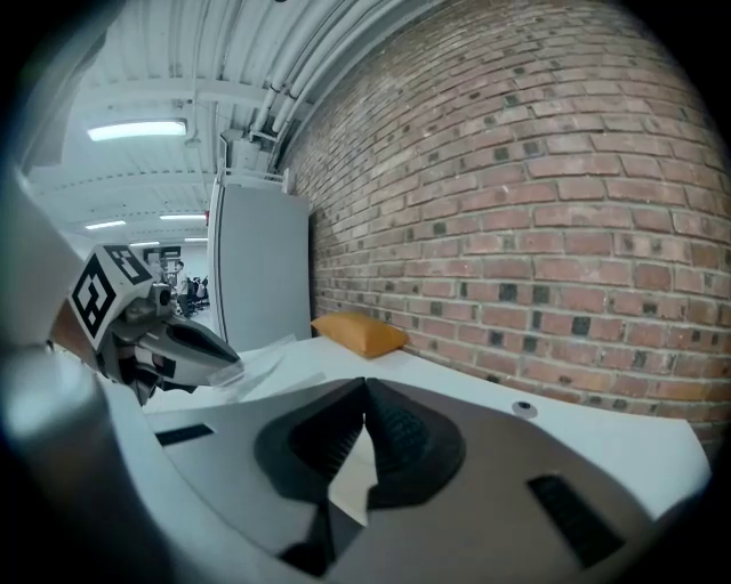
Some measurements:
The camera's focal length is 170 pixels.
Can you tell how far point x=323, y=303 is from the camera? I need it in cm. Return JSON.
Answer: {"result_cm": 104.6}
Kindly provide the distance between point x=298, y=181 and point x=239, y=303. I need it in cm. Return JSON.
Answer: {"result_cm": 117.6}
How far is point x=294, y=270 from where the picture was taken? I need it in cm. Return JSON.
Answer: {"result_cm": 95.7}
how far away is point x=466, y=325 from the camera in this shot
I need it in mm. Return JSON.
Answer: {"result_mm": 430}
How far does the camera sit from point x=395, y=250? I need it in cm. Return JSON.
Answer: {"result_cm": 59.6}
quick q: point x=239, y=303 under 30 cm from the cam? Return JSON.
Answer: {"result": false}
